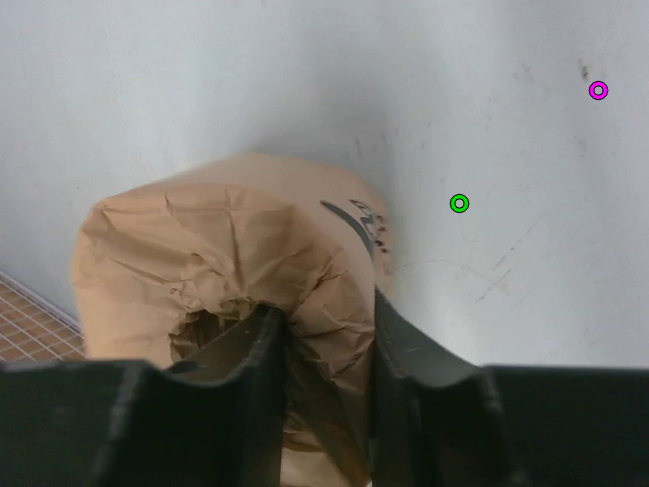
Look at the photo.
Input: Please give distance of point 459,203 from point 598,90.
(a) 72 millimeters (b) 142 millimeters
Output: (a) 72 millimeters
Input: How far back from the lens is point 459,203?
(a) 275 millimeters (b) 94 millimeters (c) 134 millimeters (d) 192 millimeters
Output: (d) 192 millimeters
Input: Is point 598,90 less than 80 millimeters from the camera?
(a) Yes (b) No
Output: (b) No
